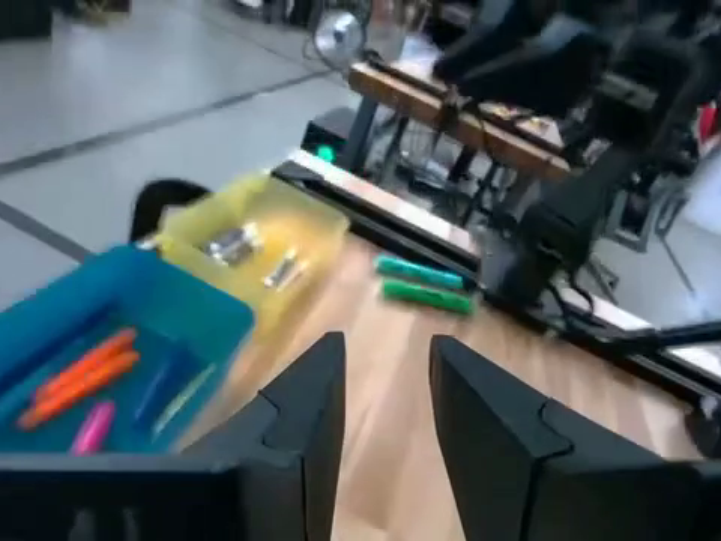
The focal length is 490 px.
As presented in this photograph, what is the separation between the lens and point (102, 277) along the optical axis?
36.7 centimetres

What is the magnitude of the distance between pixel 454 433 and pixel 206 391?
0.292 meters

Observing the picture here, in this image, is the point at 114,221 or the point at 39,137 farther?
the point at 39,137

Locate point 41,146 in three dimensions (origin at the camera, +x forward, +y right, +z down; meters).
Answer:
(2.141, -1.431, -0.556)

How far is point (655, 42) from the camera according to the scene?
0.269 meters

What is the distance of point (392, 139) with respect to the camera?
277.3 centimetres

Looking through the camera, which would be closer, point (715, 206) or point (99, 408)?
point (99, 408)

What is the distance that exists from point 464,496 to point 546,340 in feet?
1.971

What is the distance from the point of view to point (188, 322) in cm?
39.2

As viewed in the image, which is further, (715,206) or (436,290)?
(715,206)

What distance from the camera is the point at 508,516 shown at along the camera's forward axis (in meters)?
0.069

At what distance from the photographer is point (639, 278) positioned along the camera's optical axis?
3267mm

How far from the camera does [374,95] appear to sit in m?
1.674

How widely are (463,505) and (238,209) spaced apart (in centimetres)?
50.4

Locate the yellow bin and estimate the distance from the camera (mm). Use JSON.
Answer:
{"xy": [256, 239], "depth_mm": 556}

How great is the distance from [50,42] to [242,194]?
11.492 feet

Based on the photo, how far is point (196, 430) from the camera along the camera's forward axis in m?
0.348

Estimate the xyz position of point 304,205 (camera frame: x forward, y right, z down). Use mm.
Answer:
(573, -66, -77)
